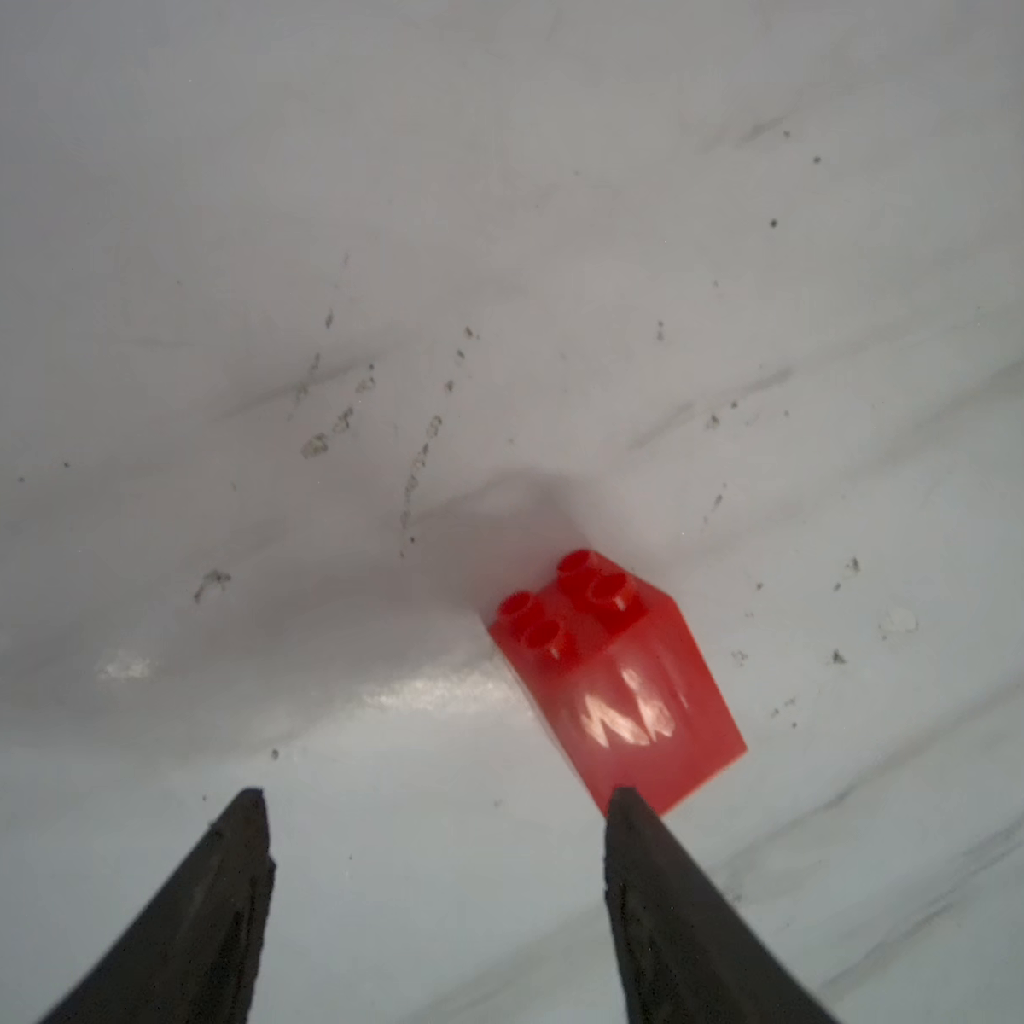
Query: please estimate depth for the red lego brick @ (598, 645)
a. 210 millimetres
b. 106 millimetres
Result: b.
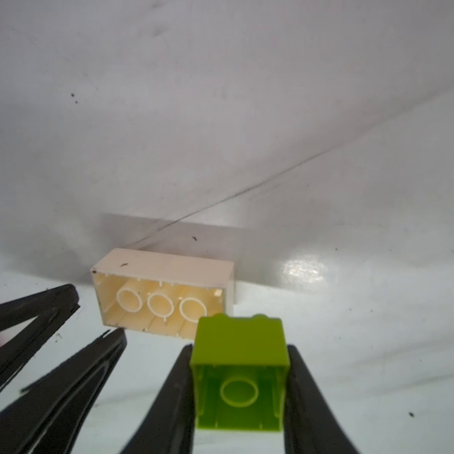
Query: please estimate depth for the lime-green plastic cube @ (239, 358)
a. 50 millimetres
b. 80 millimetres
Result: b.
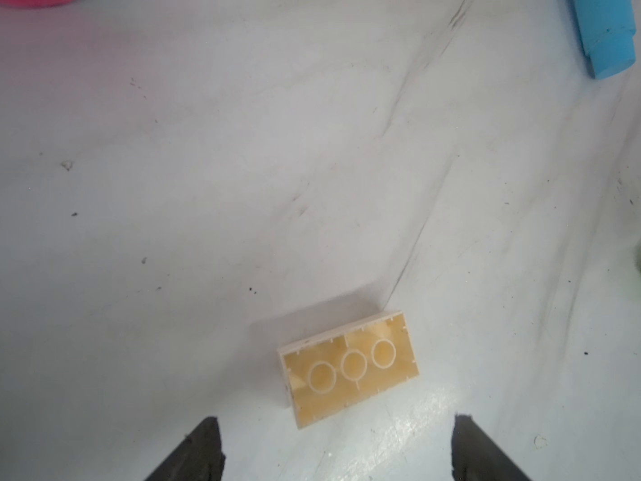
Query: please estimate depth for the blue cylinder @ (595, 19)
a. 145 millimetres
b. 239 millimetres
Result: b.
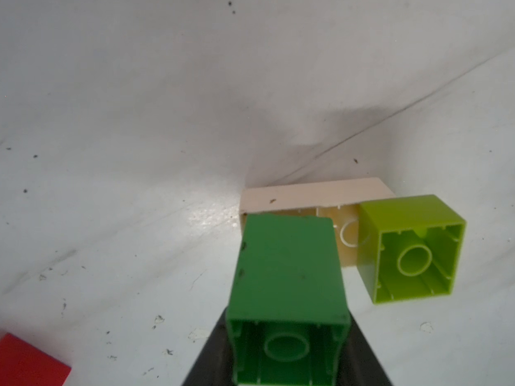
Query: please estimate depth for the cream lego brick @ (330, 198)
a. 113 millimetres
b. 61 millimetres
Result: a.
